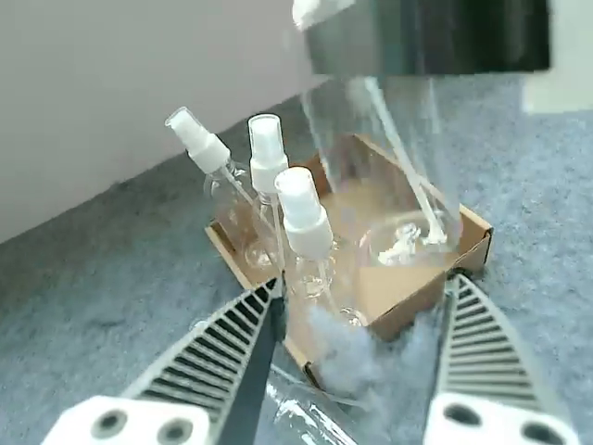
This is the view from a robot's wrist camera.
### Say the depth of pixel (499, 322).
1: 0.099 m
2: 0.165 m
1

### Which of the box at (467, 235) and pixel (217, 392) is at the front, depth-wise?
1: pixel (217, 392)
2: the box at (467, 235)
1

### What's the length of the vector from the box at (467, 235) to pixel (217, 392)?
1: 0.131 m
2: 0.869 m
3: 0.246 m
4: 0.463 m
3

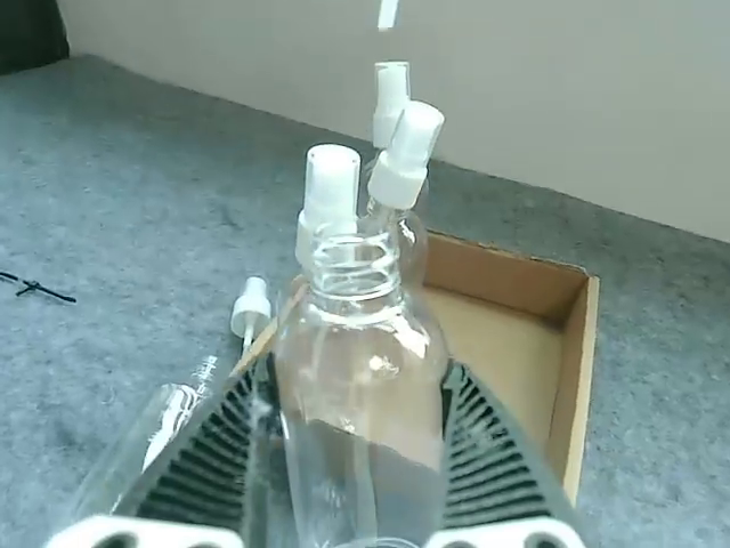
### Say the depth of pixel (683, 298).
1: 0.235 m
2: 0.356 m
2

### Which of the box at (541, 330) and pixel (454, 451) is at the front, depth-wise?
1: pixel (454, 451)
2: the box at (541, 330)
1

### What's the length of the vector from pixel (113, 24) to the box at (541, 330)?
1: 0.606 m
2: 0.405 m
3: 0.271 m
1

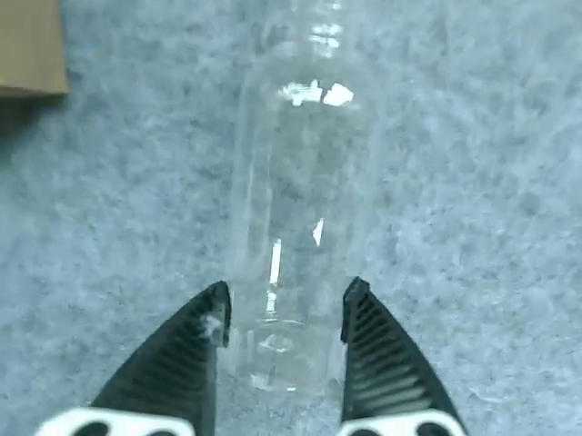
### Say the depth of the cardboard box at (32, 46).
1: 0.471 m
2: 0.225 m
3: 0.108 m
4: 0.986 m
3

### Which of pixel (332, 97) and pixel (554, 411) is at the front, depth-wise?
1: pixel (332, 97)
2: pixel (554, 411)
1

### What's the length of the vector from pixel (324, 249) to the cardboard box at (32, 46)?
1: 0.104 m
2: 0.208 m
1

